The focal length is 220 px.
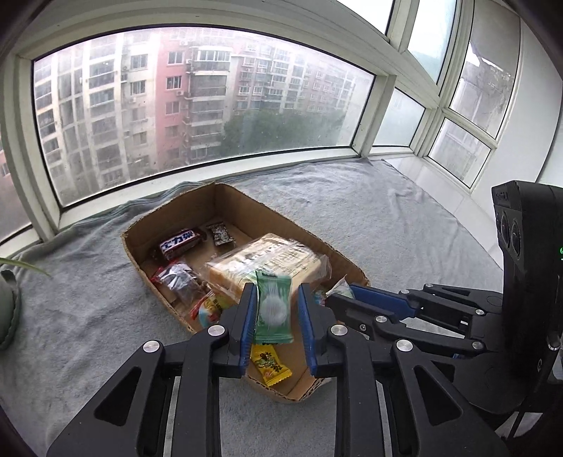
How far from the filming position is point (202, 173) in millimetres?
398

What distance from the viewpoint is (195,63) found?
254 millimetres

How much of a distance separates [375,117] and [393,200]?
299 mm

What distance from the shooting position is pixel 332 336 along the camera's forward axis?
0.239 ft

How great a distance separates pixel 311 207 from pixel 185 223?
0.232 m

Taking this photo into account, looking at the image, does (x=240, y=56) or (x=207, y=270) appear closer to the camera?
(x=207, y=270)

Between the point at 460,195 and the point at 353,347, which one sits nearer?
the point at 353,347

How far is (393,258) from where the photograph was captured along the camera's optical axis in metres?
0.354

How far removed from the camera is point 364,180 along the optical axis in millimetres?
558

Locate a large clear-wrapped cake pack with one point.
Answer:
[267,262]

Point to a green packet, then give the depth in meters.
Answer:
(273, 309), 0.111 meters

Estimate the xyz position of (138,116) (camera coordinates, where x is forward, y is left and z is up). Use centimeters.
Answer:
(26.1, 22.6, 19.2)

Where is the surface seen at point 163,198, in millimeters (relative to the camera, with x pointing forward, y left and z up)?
(337, 197, 61)

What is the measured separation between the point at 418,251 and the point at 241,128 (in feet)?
1.482

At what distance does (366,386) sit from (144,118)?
407mm

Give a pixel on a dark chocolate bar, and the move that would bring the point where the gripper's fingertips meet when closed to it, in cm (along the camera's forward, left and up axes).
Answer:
(181, 243), offset (12.5, 12.1, 2.3)

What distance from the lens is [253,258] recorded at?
212 mm

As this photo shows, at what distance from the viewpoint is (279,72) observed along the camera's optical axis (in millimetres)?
357

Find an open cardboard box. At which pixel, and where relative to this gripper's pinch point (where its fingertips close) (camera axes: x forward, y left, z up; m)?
(243, 204), offset (0.170, 0.048, 0.076)

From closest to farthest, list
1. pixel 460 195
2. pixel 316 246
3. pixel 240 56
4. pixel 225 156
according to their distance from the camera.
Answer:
1. pixel 316 246
2. pixel 240 56
3. pixel 225 156
4. pixel 460 195

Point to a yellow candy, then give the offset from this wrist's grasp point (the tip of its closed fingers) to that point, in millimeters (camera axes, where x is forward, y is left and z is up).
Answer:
(269, 366), offset (51, 7, -93)

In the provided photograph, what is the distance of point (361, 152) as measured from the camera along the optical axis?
67.4 cm
